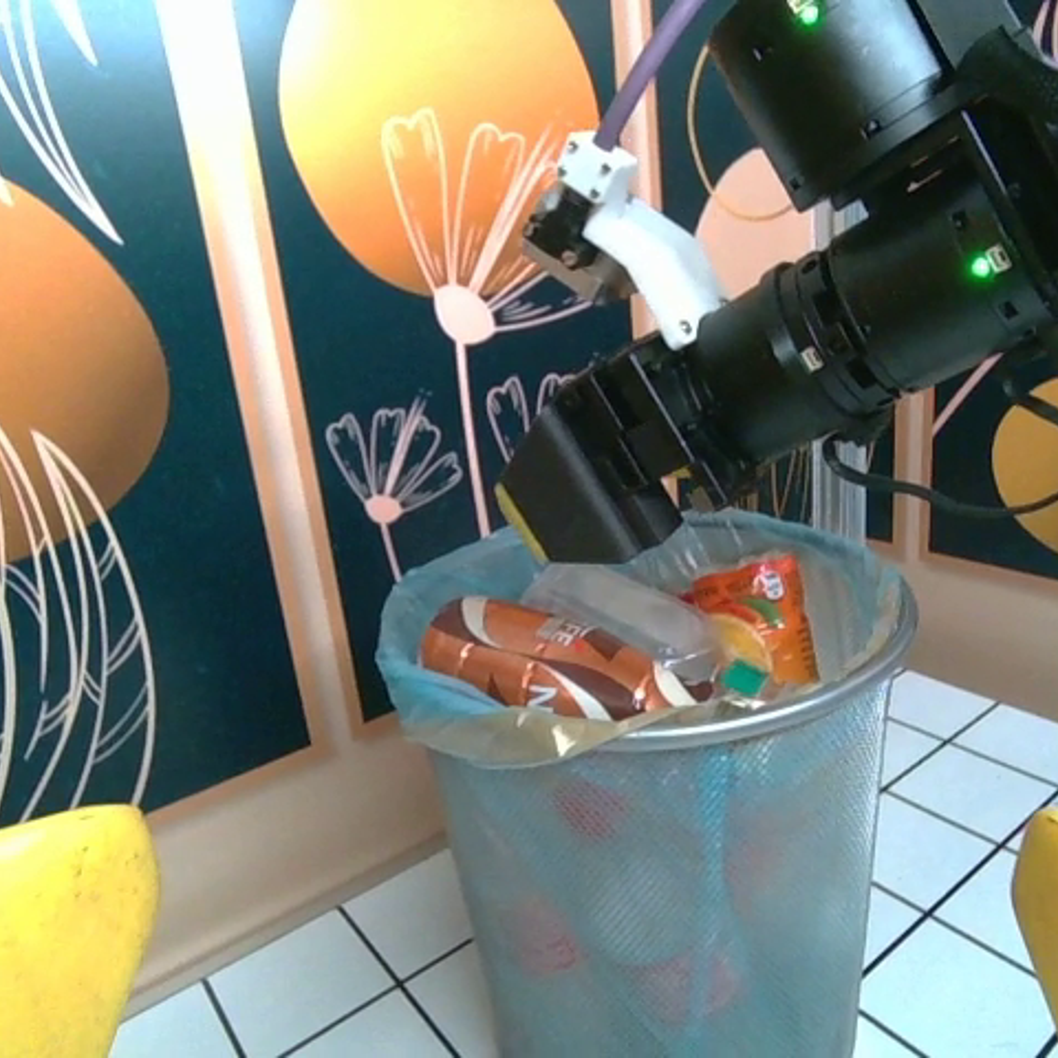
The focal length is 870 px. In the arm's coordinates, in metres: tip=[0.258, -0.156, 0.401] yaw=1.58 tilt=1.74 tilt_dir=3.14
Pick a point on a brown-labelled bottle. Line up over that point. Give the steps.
Brown-labelled bottle: at (534, 657)
Where the gripper would land: below the picture
Offset right in the picture ≈ -0.029 m
Offset up in the picture ≈ 0.266 m
Picture right, in the arm's axes = (cos(yaw), sin(yaw)) = (cos(1.58), sin(1.58)) = (-0.009, 1.000)
Picture up, in the arm's axes = (-sin(yaw), cos(yaw)) = (-1.000, -0.009)
Move = offset right * picture right + offset up * picture up = -0.029 * (-0.009, 1.000) + 0.266 * (-1.000, -0.009) = (-0.266, -0.031) m
Goal = tip + move = (0.258, -0.156) + (-0.266, -0.031) = (-0.008, -0.187) m
Distance to move = sqrt((-0.266)^2 + (-0.031)^2) = 0.268 m
Already lined up (within 0.02 m)? 0.268 >= 0.02, so no
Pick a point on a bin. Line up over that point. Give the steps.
Bin: at (686, 884)
Where the gripper would land: below the picture
Offset right in the picture ≈ 0.027 m
Offset up in the picture ≈ 0.219 m
Picture right, in the arm's axes = (cos(yaw), sin(yaw)) = (cos(1.58), sin(1.58)) = (-0.009, 1.000)
Picture up, in the arm's axes = (-sin(yaw), cos(yaw)) = (-1.000, -0.009)
Move = offset right * picture right + offset up * picture up = 0.027 * (-0.009, 1.000) + 0.219 * (-1.000, -0.009) = (-0.219, 0.025) m
Goal = tip + move = (0.258, -0.156) + (-0.219, 0.025) = (0.039, -0.131) m
Distance to move = sqrt((-0.219)^2 + 0.025^2) = 0.220 m
Already lined up (within 0.02 m)? 0.220 >= 0.02, so no
